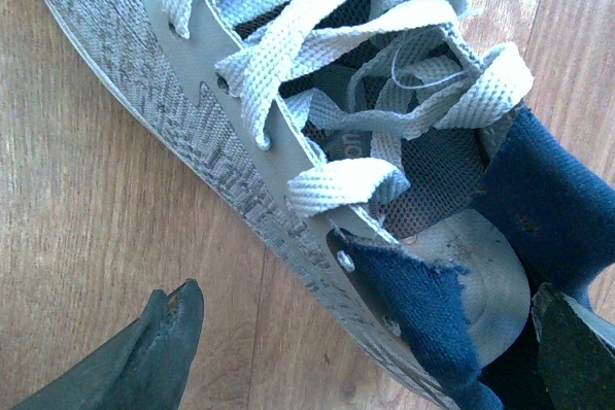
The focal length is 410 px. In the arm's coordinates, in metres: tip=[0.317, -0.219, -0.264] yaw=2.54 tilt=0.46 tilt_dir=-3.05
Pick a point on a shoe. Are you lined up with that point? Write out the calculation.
Shoe: at (475, 224)
Spot straight below the gripper: (365, 293)
Error right in the picture ≈ 0.063 m
Error up in the picture ≈ 0.003 m
Picture right, in the arm's axes = (cos(yaw), sin(yaw)) = (cos(2.54), sin(2.54)) = (-0.824, 0.566)
Picture up, in the arm's axes = (-sin(yaw), cos(yaw)) = (-0.566, -0.824)
Move = error right × picture right + error up × picture up = 0.063 × (-0.824, 0.566) + 0.003 × (-0.566, -0.824) = (-0.054, 0.033) m
New position = tip + move = (0.317, -0.219) + (-0.054, 0.033) = (0.263, -0.186) m
Length of the move = √((-0.054)² + 0.033²) = 0.063 m
Lined up (within 0.02 m)? 0.063 ≥ 0.02, so no
